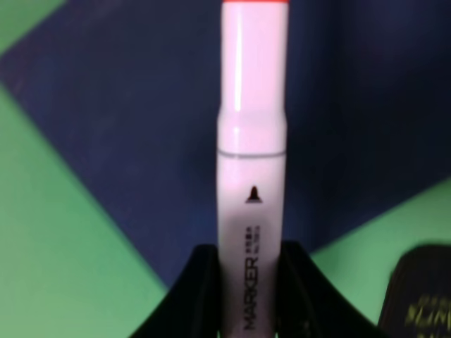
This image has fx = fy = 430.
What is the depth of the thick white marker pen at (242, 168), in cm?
10.3
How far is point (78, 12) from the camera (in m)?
0.200
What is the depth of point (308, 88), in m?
0.202
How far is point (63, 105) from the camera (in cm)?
20.9
